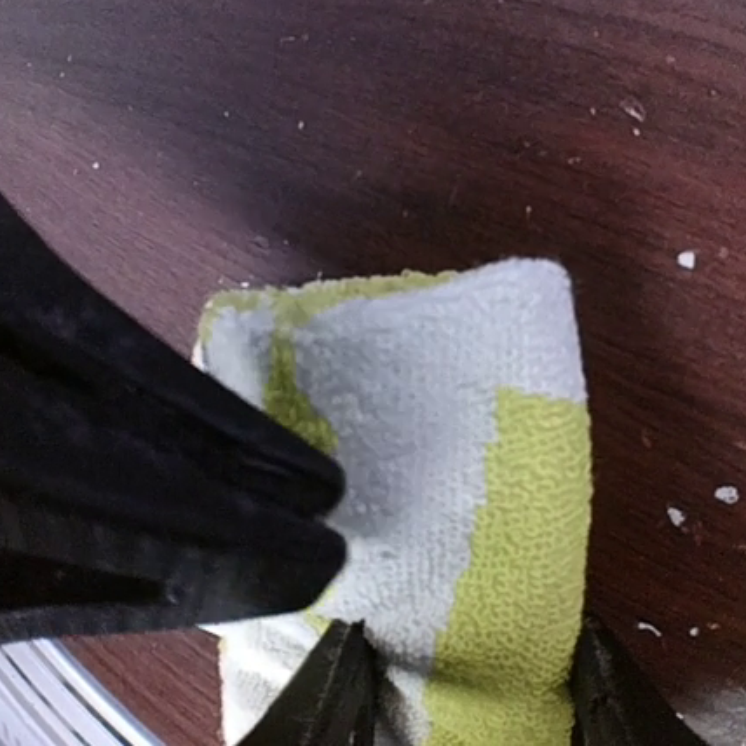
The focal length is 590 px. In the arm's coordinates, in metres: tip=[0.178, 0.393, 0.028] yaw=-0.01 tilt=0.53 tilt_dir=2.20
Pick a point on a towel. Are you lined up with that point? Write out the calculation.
Towel: pixel (440, 384)
Spot straight below the gripper: (468, 640)
Gap right in the image ≈ 0.005 m, ignoring height (the point only appears left of the landing spot because of the viewpoint)
Gap up in the image ≈ 0.047 m
Image right, in the arm's axes = (cos(yaw), sin(yaw)) = (cos(-0.01), sin(-0.01)) = (1.000, -0.010)
Image up, in the arm's axes = (-sin(yaw), cos(yaw)) = (0.010, 1.000)
Move = gap right × image right + gap up × image up = 0.005 × (1.000, -0.010) + 0.047 × (0.010, 1.000) = (0.005, 0.047) m
Target = tip + move = (0.178, 0.393) + (0.005, 0.047) = (0.183, 0.440) m
Length of the move = √(0.005² + 0.047²) = 0.047 m
Lined up (within 0.02 m)? 0.047 ≥ 0.02, so no
